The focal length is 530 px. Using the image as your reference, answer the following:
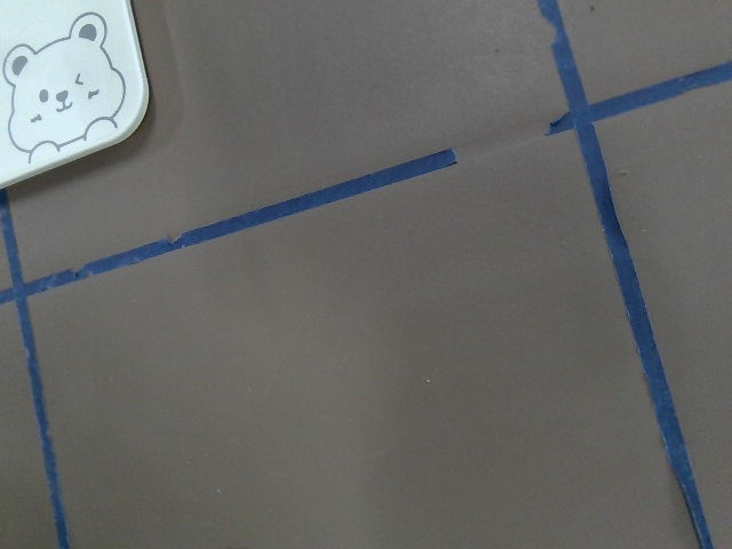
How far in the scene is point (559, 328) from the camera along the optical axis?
0.294m

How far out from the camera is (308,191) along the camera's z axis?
1.093ft

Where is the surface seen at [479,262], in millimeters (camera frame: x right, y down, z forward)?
(65, -6, 306)

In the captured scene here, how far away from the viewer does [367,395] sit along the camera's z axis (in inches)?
12.59

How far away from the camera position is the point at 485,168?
1.006 feet

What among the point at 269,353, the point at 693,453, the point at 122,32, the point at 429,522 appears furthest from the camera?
the point at 122,32

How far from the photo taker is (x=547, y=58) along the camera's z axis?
300 mm

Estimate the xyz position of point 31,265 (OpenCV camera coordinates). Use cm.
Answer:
(-24.4, -0.5, 38.4)

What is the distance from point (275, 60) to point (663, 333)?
0.927ft

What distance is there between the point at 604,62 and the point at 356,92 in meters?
0.143

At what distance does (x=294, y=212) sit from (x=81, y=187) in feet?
0.534

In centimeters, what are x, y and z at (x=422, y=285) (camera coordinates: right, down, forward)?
(3.3, 0.7, 31.4)

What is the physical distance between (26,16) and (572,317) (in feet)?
1.431

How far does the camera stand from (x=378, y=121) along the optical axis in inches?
12.73

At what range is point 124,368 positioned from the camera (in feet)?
1.187

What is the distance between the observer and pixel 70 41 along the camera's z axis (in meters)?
0.379

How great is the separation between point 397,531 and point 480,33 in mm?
297

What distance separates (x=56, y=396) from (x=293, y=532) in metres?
0.195

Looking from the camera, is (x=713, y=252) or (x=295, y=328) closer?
(x=713, y=252)

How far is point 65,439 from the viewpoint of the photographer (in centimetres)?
37.1

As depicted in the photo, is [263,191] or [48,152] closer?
[263,191]

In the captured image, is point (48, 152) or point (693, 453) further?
point (48, 152)

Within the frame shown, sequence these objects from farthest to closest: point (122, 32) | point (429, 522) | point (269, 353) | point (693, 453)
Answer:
point (122, 32) > point (269, 353) > point (429, 522) > point (693, 453)
